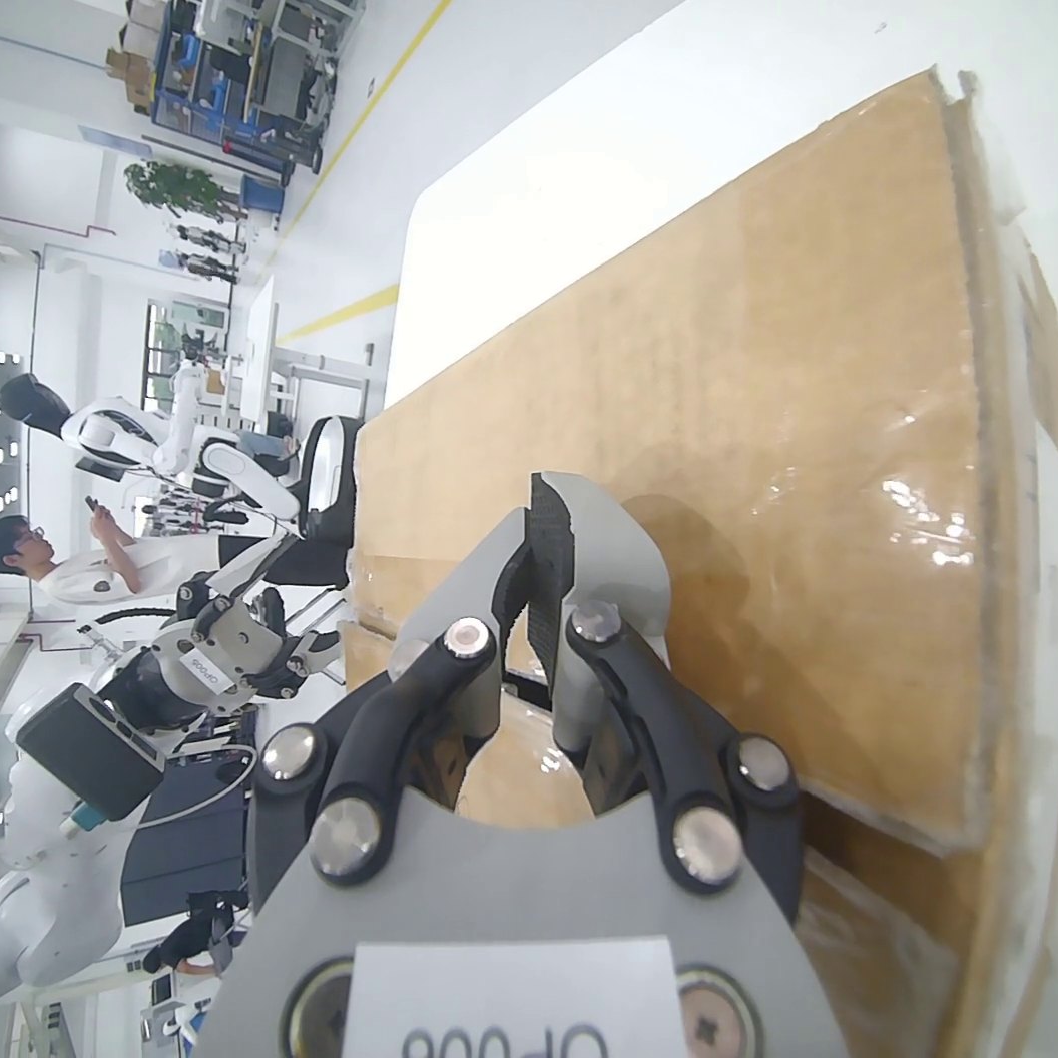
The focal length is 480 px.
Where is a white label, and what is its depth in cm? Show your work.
Pixel: (193, 659)
Opposite edges: (188, 652), (226, 689)
Apparent size = √((226 − 188)² + (689 − 652)²) = 53 px
Physical size ≈ 3.5 cm
Distance = focal length × physical size ÷ apparent size = 480 × 3.5 ÷ 53 = 31.7 cm
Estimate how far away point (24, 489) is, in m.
5.555
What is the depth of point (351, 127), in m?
3.439
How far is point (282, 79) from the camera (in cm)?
410.8
